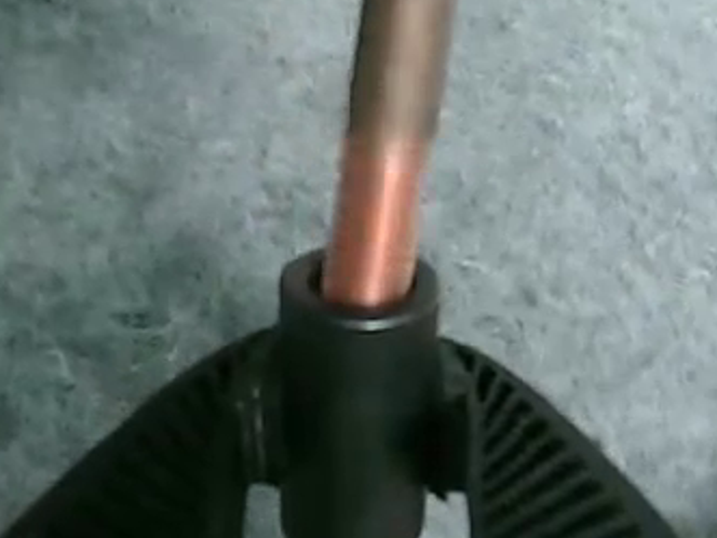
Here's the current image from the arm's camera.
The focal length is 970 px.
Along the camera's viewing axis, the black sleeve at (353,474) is 11.6 cm out.
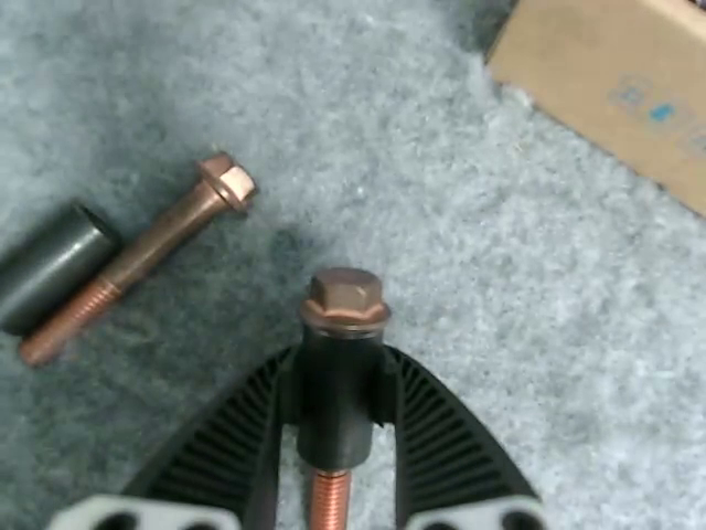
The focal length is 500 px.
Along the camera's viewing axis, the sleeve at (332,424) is 11.2 cm out.
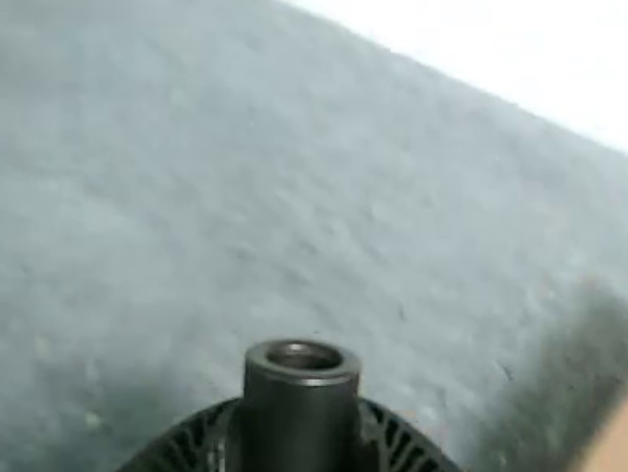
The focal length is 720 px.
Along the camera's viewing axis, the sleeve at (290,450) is 11.0 cm out.
